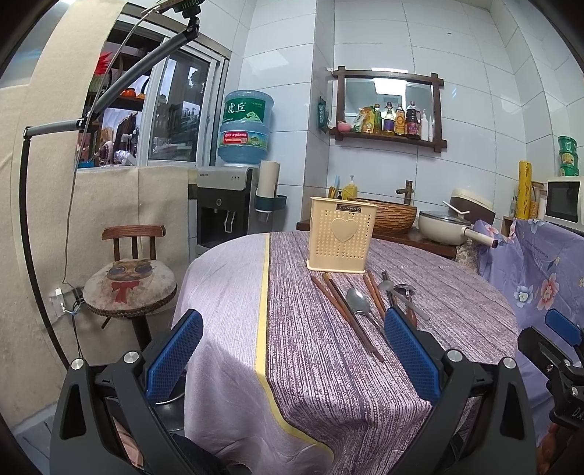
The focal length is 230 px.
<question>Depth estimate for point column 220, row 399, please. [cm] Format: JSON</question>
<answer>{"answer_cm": 23.7}</answer>
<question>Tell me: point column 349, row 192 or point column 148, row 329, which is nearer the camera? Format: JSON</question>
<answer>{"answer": "point column 148, row 329"}</answer>
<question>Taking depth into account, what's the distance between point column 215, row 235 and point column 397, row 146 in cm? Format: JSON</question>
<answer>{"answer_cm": 119.6}</answer>
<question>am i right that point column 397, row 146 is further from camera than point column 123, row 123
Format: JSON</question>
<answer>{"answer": true}</answer>
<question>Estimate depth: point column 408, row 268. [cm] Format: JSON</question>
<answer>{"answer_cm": 52.7}</answer>
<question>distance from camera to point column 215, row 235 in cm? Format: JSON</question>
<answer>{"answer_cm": 110.3}</answer>
